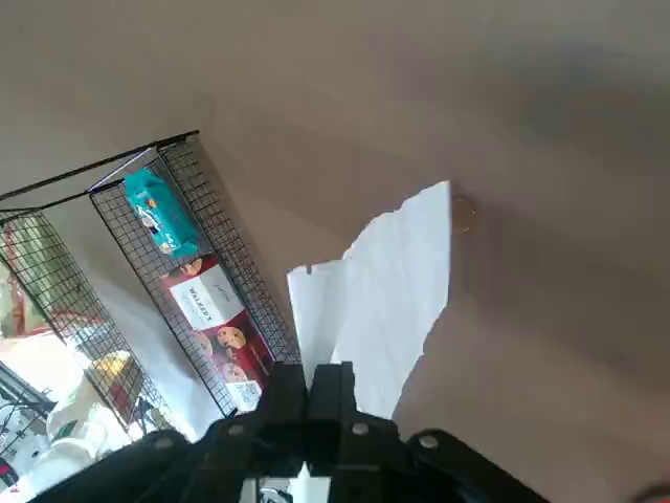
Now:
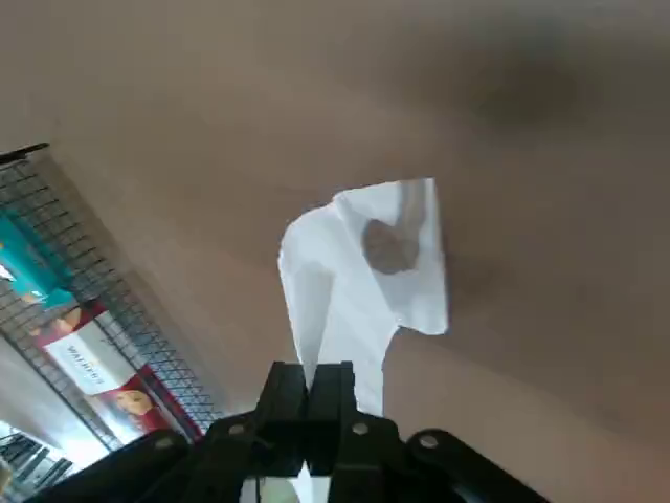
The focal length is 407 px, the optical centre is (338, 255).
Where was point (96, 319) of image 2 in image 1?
[215, 267]
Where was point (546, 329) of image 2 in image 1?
[571, 282]
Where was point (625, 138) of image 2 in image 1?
[631, 139]
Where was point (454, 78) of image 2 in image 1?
[513, 94]
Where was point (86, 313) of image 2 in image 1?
[206, 263]
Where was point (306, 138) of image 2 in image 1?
[401, 133]
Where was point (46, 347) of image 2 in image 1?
[171, 288]
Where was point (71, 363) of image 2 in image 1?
[189, 302]
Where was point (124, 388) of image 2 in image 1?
[227, 324]
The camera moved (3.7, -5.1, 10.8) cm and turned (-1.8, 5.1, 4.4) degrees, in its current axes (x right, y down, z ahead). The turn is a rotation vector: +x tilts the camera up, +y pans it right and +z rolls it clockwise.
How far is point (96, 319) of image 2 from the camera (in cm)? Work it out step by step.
In image 1: (215, 267)
Lens distortion: small
Corrected for the turn = (215, 267) rotated by (1.8, -5.1, -4.4) degrees = (175, 266)
Parallax in x = 175 − 96 = 79 px
Pixels from centre = 175 − 338 = -163 px
Depth = (focal length × move right − pixels from centre × move ahead) ÷ parallax = (407 × 3.7 − (-163) × 10.8) ÷ 79 = (1505.9 − (-1760.4)) ÷ 79 = 3266.3 ÷ 79 = 41.3 cm
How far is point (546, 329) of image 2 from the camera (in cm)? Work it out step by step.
In image 1: (571, 282)
Lens distortion: small
Corrected for the turn = (571, 282) rotated by (1.8, -5.1, -4.4) degrees = (526, 252)
Parallax in y = 252 − 329 = -77 px
Pixels from centre = 252 − 255 = -3 px
Depth = (focal length × move down − pixels from centre × move ahead) ÷ parallax = (407 × (-5.1) − (-3) × 10.8) ÷ (-77) = (-2075.7 − (-32.4)) ÷ (-77) = -2043.3 ÷ (-77) = 26.5 cm
